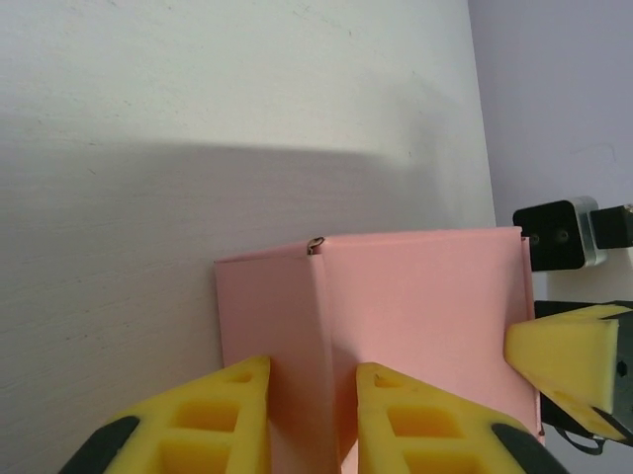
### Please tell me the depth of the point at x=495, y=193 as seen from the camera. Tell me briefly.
Around 63.2 cm.

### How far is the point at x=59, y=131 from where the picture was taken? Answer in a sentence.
I'd estimate 8.0 cm.

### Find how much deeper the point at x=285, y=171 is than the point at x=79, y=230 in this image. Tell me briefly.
6.4 cm more distance.

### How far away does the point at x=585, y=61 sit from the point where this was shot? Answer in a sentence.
That's 54.9 cm.

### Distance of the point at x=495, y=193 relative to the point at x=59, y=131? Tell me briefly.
About 65.6 cm apart.

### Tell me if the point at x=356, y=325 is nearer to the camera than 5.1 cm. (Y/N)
N

